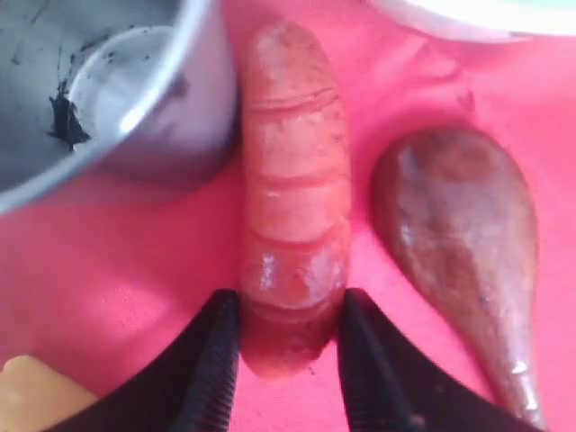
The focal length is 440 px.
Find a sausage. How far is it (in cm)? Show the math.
Pixel: (294, 134)
Edges: (294, 372), (297, 26)
Apparent size = √((297 - 294)² + (372 - 26)²) = 346 px
Actual size ≈ 8.2 cm
Distance from the camera = focal length · actual size / apparent size = 440 · 8.2 / 346 = 10.4 cm
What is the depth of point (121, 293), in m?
0.13
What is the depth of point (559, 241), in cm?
12.1
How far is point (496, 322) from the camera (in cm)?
11.2
